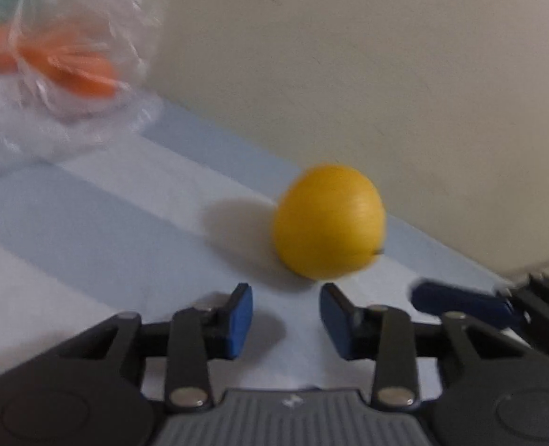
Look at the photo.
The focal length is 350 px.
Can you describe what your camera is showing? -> My black gripper is in front of a rounded yellow object on a striped surface, with a clear plastic bag holding something orange nearby and a plain wall behind.
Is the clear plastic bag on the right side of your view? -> No, the clear plastic bag is at the upper left.
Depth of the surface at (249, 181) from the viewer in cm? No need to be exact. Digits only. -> 24
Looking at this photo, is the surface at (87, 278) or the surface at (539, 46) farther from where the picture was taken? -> surface at (539, 46)
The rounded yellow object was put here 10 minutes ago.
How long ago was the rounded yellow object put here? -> 10 minutes ago.
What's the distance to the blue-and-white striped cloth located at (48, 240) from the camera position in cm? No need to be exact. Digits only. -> 14
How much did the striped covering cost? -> I can't tell from the image.
